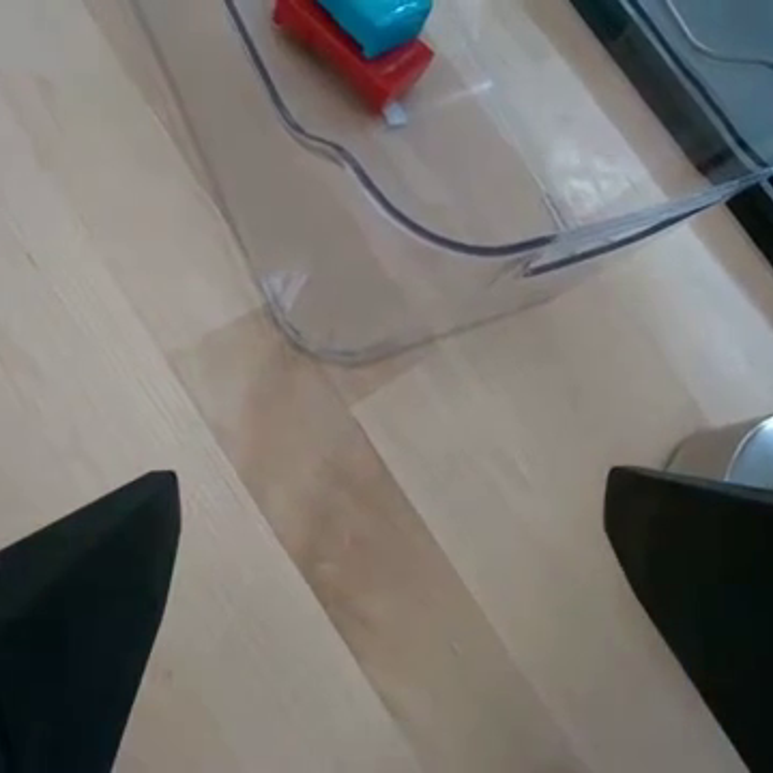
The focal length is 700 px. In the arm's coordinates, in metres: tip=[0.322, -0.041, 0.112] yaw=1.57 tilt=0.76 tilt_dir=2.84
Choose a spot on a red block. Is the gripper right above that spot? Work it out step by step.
Red block: pixel (385, 76)
Going straight down, the gripper lands at: (257, 573)
Offset right in the image ≈ 0.040 m
Offset up in the image ≈ 0.197 m
Image right, in the arm's axes = (cos(yaw), sin(yaw)) = (cos(1.57), sin(1.57)) = (0.001, 1.000)
Image up, in the arm's axes = (-sin(yaw), cos(yaw)) = (-1.000, 0.001)
Move = offset right × image right + offset up × image up = 0.040 × (0.001, 1.000) + 0.197 × (-1.000, 0.001) = (-0.197, 0.040) m
New position = tip + move = (0.322, -0.041) + (-0.197, 0.040) = (0.125, -0.001) m
Distance to move = √((-0.197)² + 0.040²) = 0.201 m
Lined up (within 0.02 m)? 0.201 ≥ 0.02, so no
